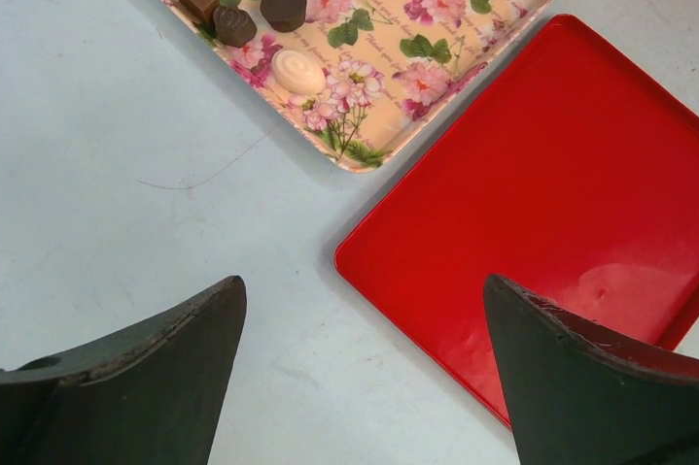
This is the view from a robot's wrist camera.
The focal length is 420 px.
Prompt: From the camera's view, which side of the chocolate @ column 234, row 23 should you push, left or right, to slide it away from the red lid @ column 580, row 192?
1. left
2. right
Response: 2

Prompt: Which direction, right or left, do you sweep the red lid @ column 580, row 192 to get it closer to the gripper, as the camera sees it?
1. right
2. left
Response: 2

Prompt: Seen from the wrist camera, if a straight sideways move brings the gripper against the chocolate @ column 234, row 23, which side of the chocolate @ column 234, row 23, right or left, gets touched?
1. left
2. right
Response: 2

